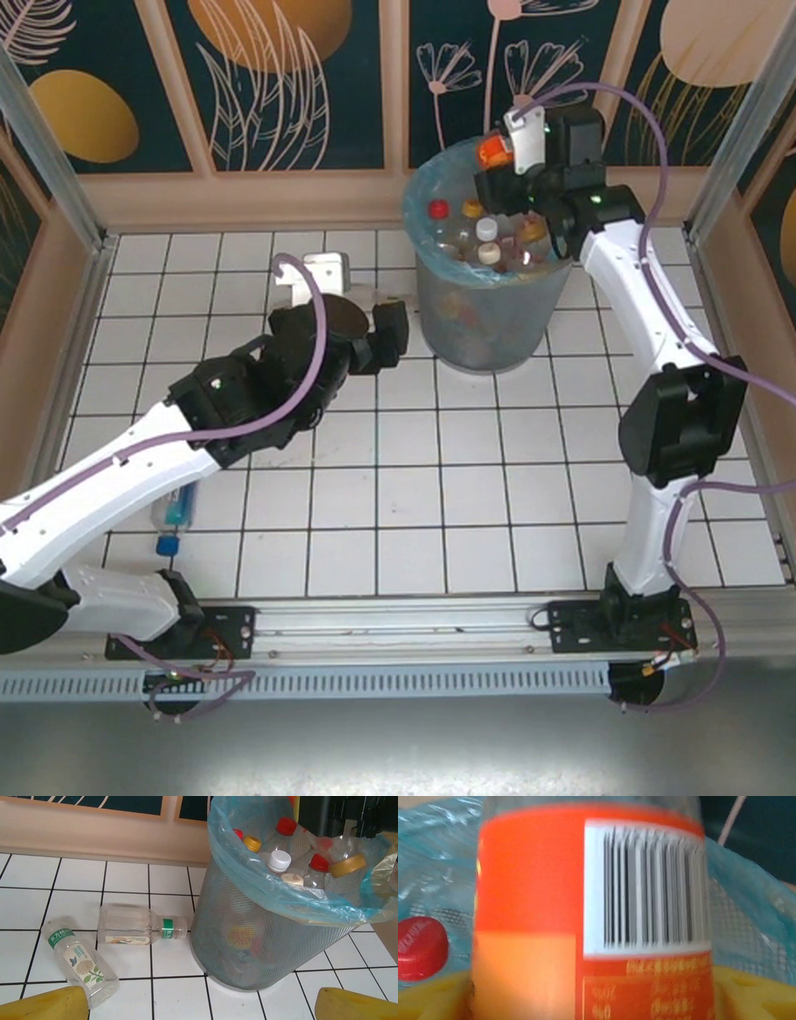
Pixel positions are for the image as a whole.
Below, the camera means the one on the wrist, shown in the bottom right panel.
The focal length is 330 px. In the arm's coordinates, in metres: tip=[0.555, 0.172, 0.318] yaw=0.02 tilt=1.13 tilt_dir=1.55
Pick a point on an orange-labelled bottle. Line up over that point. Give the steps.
Orange-labelled bottle: at (591, 926)
Spot straight below the gripper: (590, 985)
Error right in the picture ≈ -0.003 m
Error up in the picture ≈ -0.002 m
Picture right, in the arm's axes = (cos(yaw), sin(yaw)) = (cos(0.02), sin(0.02)) = (1.000, 0.020)
Picture up, in the arm's axes = (-sin(yaw), cos(yaw)) = (-0.020, 1.000)
Move = error right * picture right + error up * picture up = -0.003 * (1.000, 0.020) + (-0.002) * (-0.020, 1.000) = (-0.003, -0.002) m
New position = tip + move = (0.555, 0.172) + (-0.003, -0.002) = (0.552, 0.170) m
Length of the move = sqrt((-0.003)^2 + (-0.002)^2) = 0.004 m
Already lined up (within 0.02 m)? 0.004 < 0.02, so yes
